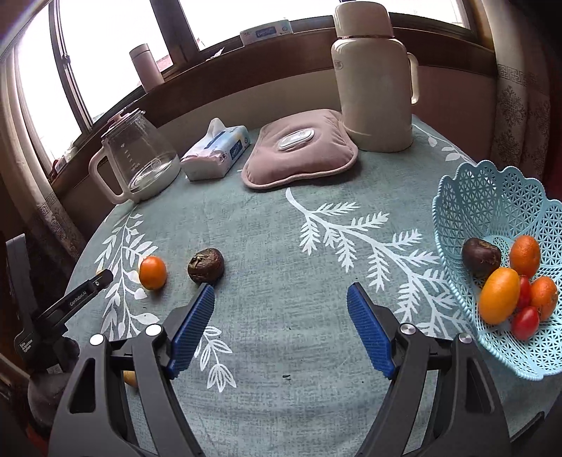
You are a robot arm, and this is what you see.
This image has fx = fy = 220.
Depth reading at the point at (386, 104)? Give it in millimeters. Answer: 242
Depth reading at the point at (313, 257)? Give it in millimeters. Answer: 198
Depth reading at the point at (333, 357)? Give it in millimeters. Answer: 133
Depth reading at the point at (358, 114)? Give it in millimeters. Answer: 275
